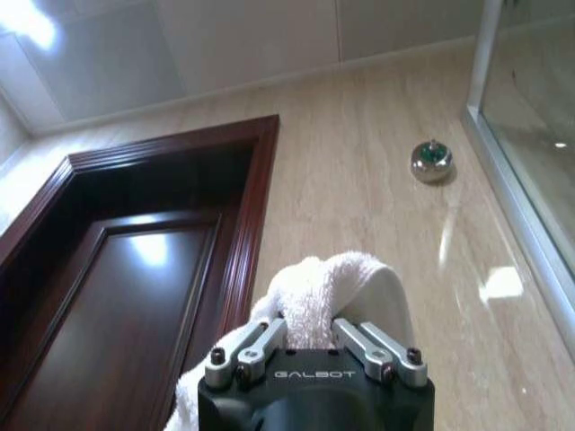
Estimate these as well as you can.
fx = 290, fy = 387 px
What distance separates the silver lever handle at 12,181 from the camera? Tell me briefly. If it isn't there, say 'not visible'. not visible
